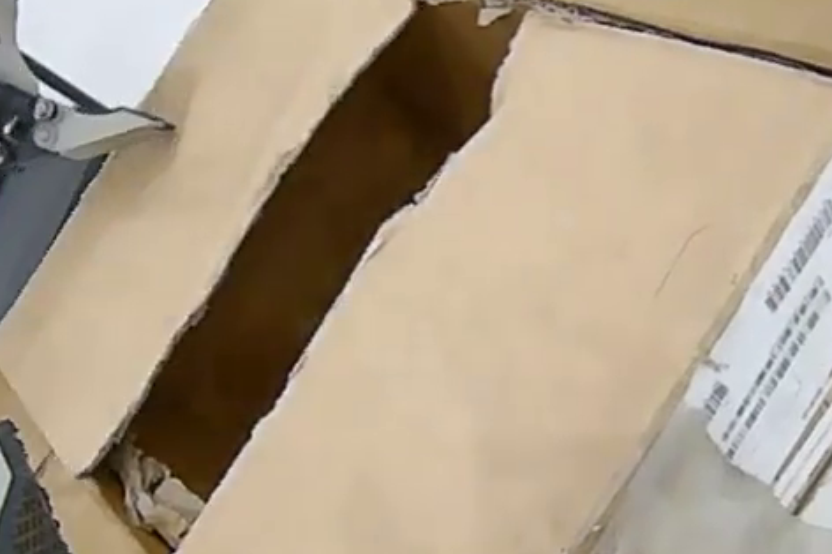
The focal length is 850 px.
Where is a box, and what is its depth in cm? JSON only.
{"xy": [506, 277], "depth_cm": 25.2}
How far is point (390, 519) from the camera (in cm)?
24.4
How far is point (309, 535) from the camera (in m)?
0.256
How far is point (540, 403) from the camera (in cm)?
23.3
